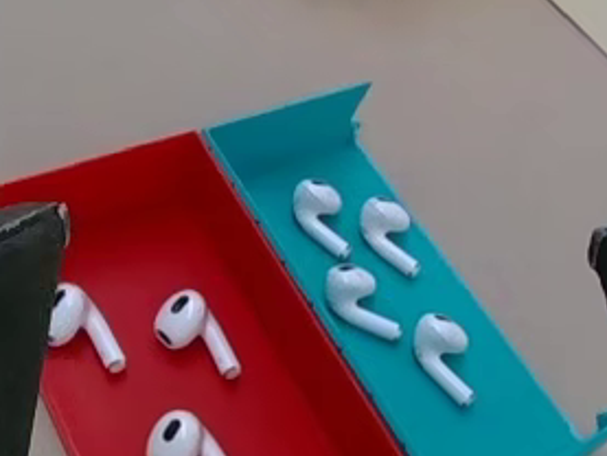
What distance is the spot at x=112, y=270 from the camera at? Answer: Around 271 mm.
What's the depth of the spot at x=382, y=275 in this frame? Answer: Around 297 mm.
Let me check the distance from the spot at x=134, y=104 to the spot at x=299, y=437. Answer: Around 138 mm.
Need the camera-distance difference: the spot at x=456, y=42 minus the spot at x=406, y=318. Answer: Around 95 mm.
